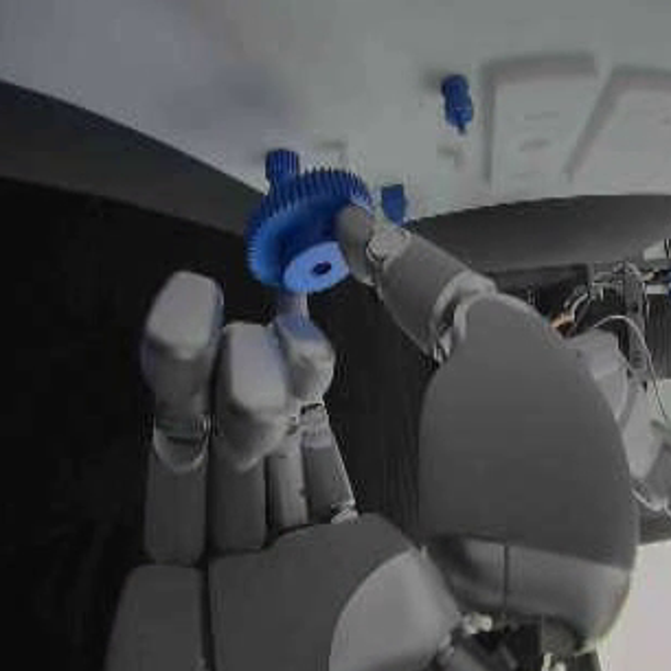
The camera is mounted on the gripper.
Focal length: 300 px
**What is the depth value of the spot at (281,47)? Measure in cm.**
Approximately 9.9 cm.

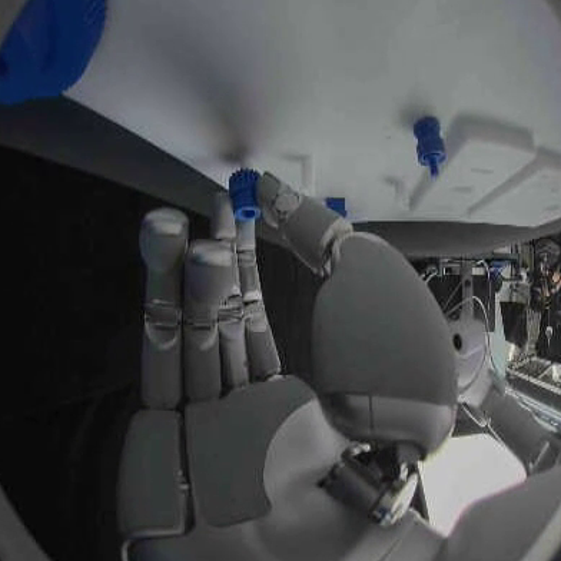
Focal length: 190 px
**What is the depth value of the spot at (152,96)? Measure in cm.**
Approximately 6.1 cm.

